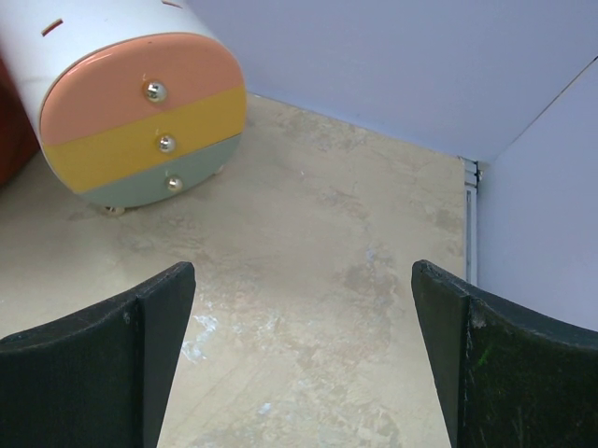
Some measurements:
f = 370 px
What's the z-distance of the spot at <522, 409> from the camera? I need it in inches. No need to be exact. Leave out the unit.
3

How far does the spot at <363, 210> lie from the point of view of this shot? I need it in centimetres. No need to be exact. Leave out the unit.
59

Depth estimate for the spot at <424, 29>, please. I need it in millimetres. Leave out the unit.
538

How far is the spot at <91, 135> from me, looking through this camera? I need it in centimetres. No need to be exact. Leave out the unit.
36

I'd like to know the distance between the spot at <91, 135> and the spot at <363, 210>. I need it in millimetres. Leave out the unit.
390

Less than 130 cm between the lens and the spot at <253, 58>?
Yes

